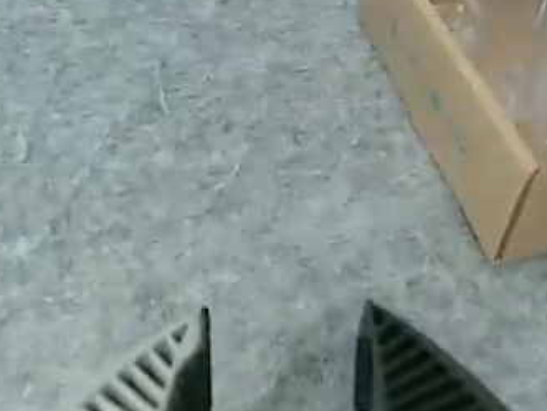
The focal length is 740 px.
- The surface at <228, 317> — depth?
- From the lens, the surface at <228, 317> is about 27.4 centimetres away.
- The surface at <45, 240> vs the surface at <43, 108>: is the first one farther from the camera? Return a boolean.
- false
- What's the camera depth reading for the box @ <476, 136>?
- In camera coordinates, the box @ <476, 136> has a depth of 27.6 centimetres.
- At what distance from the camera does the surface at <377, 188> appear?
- Measured from the camera, the surface at <377, 188> is 31.2 centimetres away.
